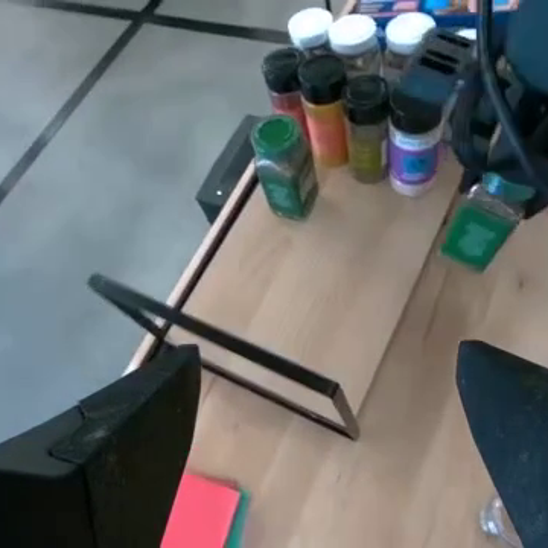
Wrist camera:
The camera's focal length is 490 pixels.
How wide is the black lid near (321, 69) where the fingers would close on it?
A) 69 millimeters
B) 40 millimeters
B)
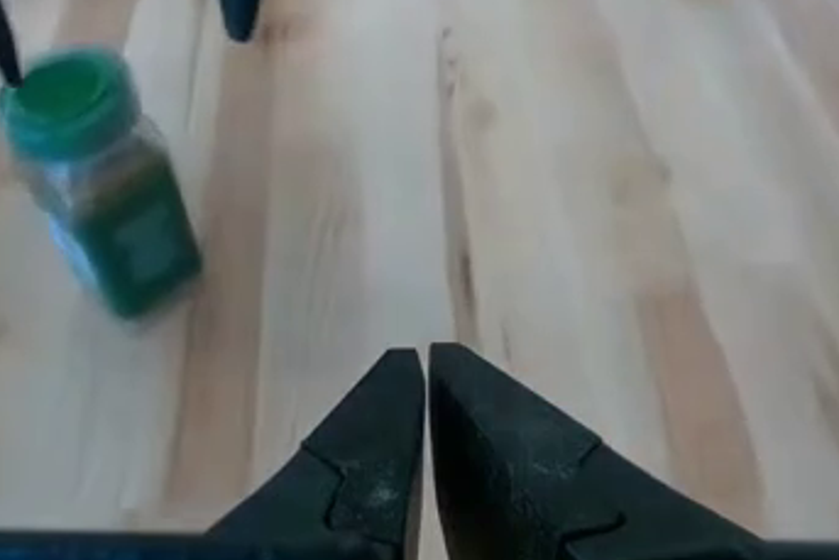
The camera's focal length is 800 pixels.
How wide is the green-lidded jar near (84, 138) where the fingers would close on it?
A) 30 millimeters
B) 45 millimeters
B)
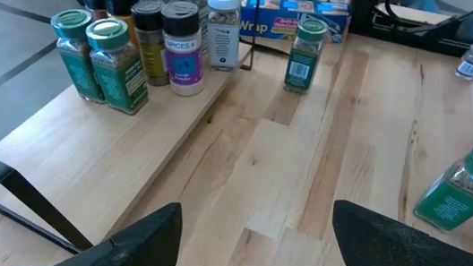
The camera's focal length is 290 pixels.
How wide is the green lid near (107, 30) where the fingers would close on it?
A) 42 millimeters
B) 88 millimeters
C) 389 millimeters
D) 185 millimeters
A)
